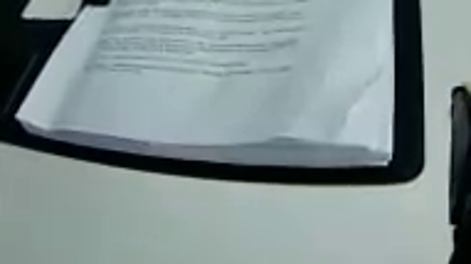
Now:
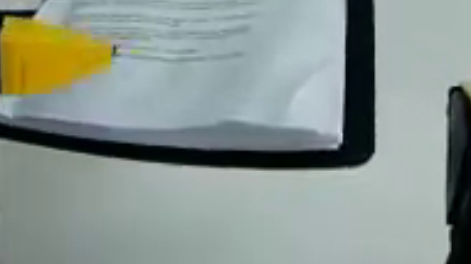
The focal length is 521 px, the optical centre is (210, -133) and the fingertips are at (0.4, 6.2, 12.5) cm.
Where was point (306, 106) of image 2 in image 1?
[359, 122]
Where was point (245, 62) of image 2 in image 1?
[294, 77]
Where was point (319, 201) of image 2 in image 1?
[367, 217]
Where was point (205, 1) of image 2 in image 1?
[251, 13]
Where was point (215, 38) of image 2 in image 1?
[263, 51]
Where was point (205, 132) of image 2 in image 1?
[255, 147]
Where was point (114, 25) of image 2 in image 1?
[157, 37]
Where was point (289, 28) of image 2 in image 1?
[339, 42]
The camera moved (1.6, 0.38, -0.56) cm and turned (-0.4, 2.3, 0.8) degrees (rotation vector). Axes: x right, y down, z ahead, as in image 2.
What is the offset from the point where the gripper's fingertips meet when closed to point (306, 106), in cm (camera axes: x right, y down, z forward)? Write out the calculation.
Same point in image 1: (359, 122)
Lens distortion: too large to triangulate
Estimated depth ≈ 22.6 cm
Right of the camera ≈ 4.6 cm
Down from the camera ≈ 11.3 cm
Offset = (right, down, depth) − fingertips = (4.6, 11.3, 22.6) − (0.4, 6.2, 12.5) = (4.2, 5.1, 10.1) cm
Would the fingertips close on that exact spot? no
